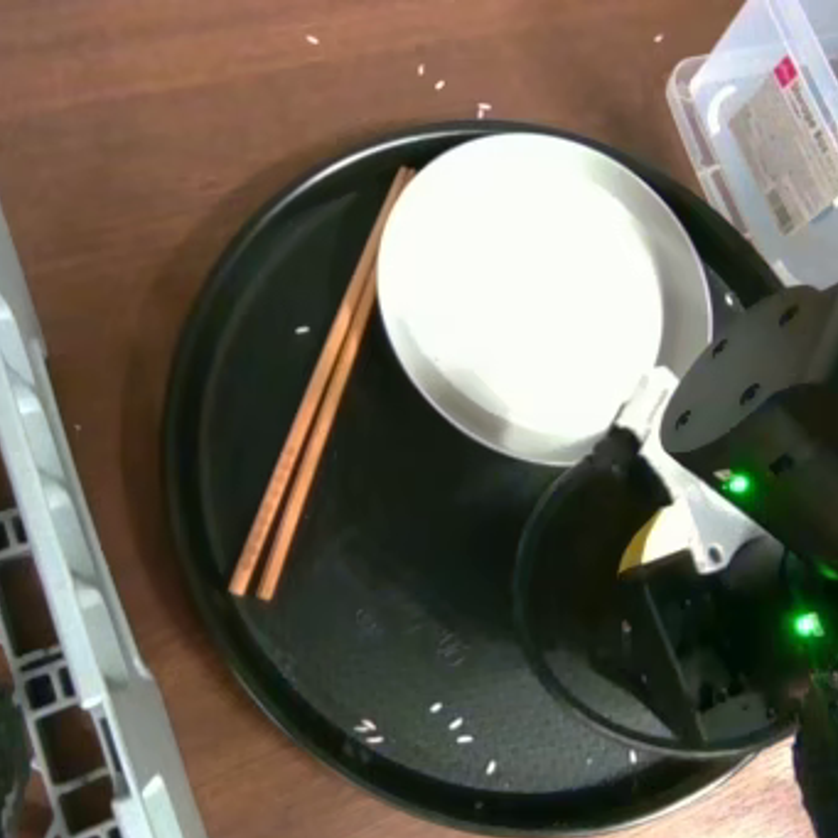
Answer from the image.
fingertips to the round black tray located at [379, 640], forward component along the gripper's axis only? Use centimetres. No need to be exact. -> 23 cm
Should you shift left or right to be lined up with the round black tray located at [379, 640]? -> left
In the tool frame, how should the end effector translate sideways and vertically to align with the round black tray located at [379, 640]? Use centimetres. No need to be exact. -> left by 2 cm / down by 18 cm
